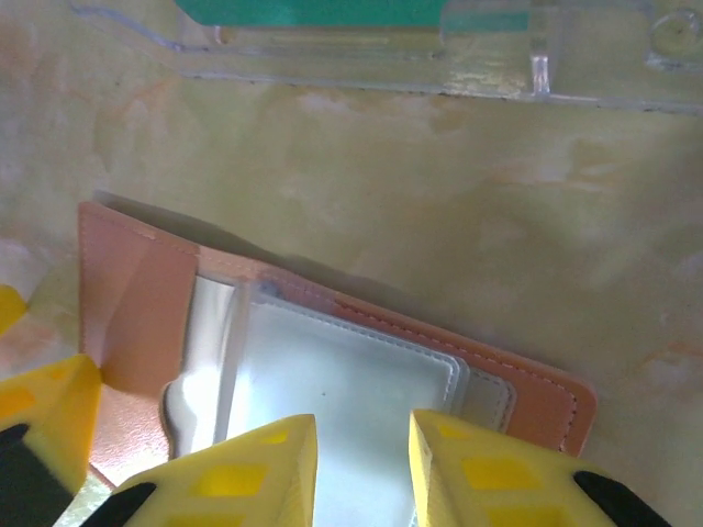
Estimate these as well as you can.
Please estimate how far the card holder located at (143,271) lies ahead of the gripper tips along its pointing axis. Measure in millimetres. I'd say 54 mm.
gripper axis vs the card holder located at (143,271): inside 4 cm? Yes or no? no
